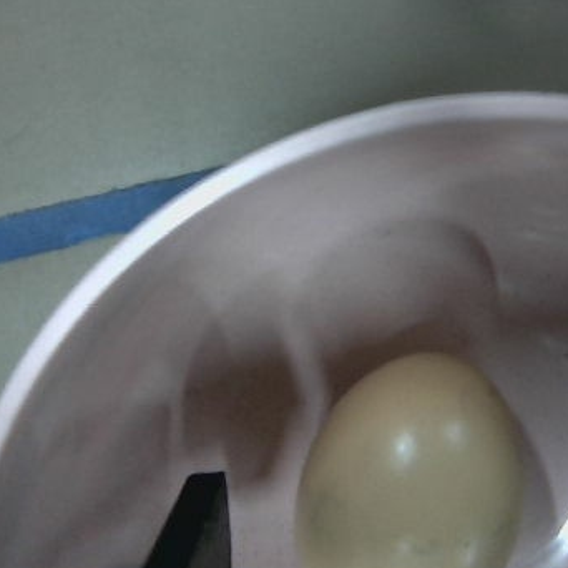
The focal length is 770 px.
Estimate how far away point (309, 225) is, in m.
0.14
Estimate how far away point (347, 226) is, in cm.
14.6
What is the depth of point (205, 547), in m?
0.13
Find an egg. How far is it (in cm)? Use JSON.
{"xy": [409, 490], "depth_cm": 14.0}
